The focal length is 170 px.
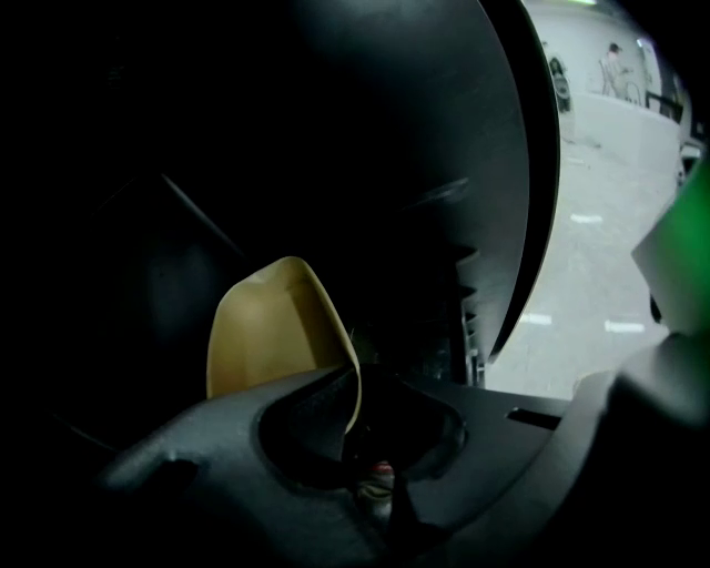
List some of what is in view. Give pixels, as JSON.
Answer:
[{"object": "tan plastic container", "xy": [271, 333]}]

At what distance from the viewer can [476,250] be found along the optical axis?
13.3 centimetres

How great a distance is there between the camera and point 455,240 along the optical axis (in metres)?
0.131

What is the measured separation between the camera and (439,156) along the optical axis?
87 millimetres

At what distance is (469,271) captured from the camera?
0.502 feet

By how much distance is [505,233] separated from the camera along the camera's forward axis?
0.370ft

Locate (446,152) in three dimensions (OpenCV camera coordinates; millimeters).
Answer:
(59, -85, 83)

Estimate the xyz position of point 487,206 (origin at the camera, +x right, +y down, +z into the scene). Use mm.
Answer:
(101, -59, 102)

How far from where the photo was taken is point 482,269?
14.8cm

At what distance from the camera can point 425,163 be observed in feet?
0.302

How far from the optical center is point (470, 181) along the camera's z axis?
9.2cm
